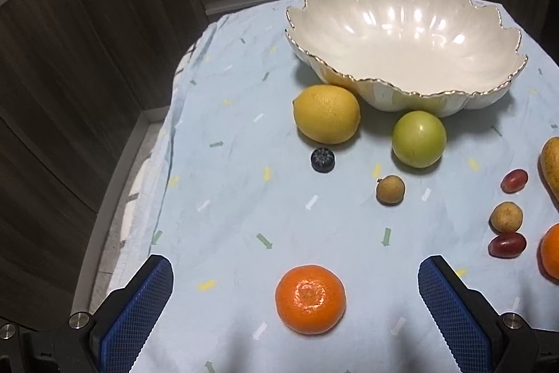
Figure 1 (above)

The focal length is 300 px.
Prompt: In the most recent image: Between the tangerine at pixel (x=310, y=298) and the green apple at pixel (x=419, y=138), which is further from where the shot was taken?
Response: green apple

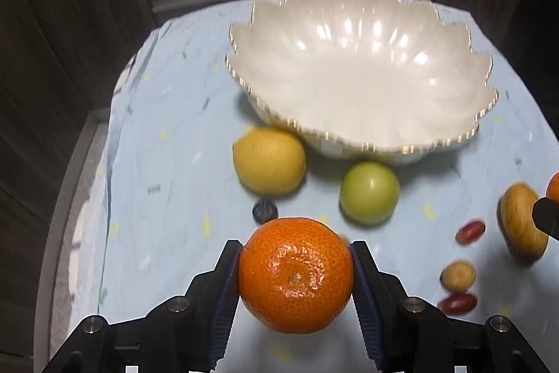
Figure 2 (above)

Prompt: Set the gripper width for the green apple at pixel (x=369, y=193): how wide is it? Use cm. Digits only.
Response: 4.7

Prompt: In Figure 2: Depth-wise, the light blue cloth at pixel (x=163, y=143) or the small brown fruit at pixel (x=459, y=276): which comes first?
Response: small brown fruit

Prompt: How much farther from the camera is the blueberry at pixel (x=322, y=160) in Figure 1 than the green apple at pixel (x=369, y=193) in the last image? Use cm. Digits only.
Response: 4.2

